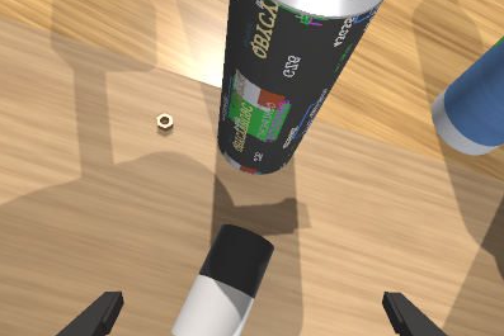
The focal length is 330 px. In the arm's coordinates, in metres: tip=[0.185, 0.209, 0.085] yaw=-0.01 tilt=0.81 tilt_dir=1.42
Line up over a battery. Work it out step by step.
Battery: pixel (224, 292)
Spot straight below the gripper: (240, 300)
Error right in the image ≈ -0.008 m
Error up in the image ≈ 0.004 m
Image right, in the arm's axes = (cos(yaw), sin(yaw)) = (cos(-0.01), sin(-0.01)) = (1.000, -0.010)
Image up, in the arm's axes = (-sin(yaw), cos(yaw)) = (0.010, 1.000)
Move = error right · image right + error up · image up = -0.008 · (1.000, -0.010) + 0.004 · (0.010, 1.000) = (-0.008, 0.004) m
Target = tip + move = (0.185, 0.209) + (-0.008, 0.004) = (0.177, 0.213) m
Length of the move = √((-0.008)² + 0.004²) = 0.009 m
Lined up before moving (within 0.02 m)? 0.009 < 0.02, so yes
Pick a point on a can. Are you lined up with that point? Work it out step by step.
Can: pixel (293, 20)
Spot straight below the gripper: (240, 300)
Error right in the image ≈ 0.004 m
Error up in the image ≈ 0.080 m
Image right, in the arm's axes = (cos(yaw), sin(yaw)) = (cos(-0.01), sin(-0.01)) = (1.000, -0.010)
Image up, in the arm's axes = (-sin(yaw), cos(yaw)) = (0.010, 1.000)
Move = error right · image right + error up · image up = 0.004 · (1.000, -0.010) + 0.080 · (0.010, 1.000) = (0.005, 0.080) m
Target = tip + move = (0.185, 0.209) + (0.005, 0.080) = (0.190, 0.289) m
Length of the move = √(0.005² + 0.080²) = 0.080 m
Lined up (within 0.02 m)? 0.080 ≥ 0.02, so no
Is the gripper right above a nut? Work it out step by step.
Nut: pixel (165, 126)
Spot straight below the gripper: (240, 300)
Error right in the image ≈ -0.048 m
Error up in the image ≈ 0.109 m
Image right, in the arm's axes = (cos(yaw), sin(yaw)) = (cos(-0.01), sin(-0.01)) = (1.000, -0.010)
Image up, in the arm's axes = (-sin(yaw), cos(yaw)) = (0.010, 1.000)
Move = error right · image right + error up · image up = -0.048 · (1.000, -0.010) + 0.109 · (0.010, 1.000) = (-0.047, 0.109) m
Target = tip + move = (0.185, 0.209) + (-0.047, 0.109) = (0.138, 0.318) m
Length of the move = √((-0.047)² + 0.109²) = 0.119 m
Lined up (within 0.02 m)? 0.119 ≥ 0.02, so no
